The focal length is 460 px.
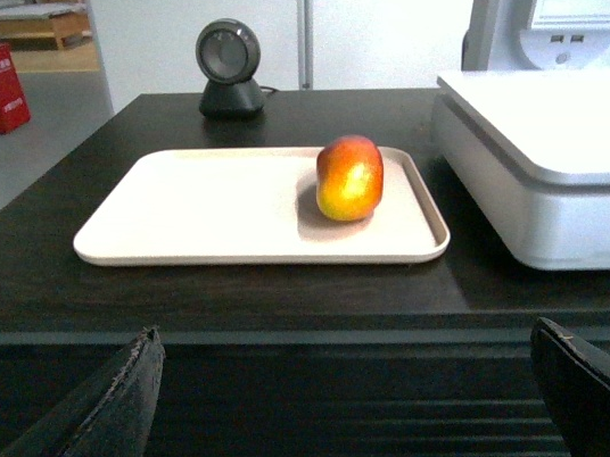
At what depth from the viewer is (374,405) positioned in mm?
338

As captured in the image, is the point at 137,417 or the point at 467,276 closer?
the point at 137,417

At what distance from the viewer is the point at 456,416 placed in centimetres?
34.3

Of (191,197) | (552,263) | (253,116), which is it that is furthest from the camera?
(253,116)

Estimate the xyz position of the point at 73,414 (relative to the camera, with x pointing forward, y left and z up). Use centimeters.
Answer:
(7.2, 3.7, -3.0)

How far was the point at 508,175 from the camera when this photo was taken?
338 mm

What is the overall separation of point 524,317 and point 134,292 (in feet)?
0.908

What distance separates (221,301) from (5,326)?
155 mm

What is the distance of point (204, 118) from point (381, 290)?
0.473m

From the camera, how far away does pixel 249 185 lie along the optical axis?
19.07 inches

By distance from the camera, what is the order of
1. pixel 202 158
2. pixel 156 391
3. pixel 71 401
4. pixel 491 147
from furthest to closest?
1. pixel 202 158
2. pixel 491 147
3. pixel 156 391
4. pixel 71 401

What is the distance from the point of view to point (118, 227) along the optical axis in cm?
41.6

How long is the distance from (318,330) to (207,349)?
81 mm

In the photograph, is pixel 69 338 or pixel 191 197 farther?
pixel 191 197

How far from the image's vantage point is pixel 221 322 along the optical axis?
1.036 ft

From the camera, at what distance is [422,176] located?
0.492 meters

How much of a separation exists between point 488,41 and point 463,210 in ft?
0.988

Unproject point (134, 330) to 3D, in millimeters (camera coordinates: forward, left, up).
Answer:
(323, 120, -72)

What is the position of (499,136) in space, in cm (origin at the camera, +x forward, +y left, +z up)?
(35.5, -15.0, 7.1)

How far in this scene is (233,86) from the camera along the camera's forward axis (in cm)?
68.9

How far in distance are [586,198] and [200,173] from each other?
37.5cm

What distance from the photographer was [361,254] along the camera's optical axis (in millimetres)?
357

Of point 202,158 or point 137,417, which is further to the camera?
point 202,158
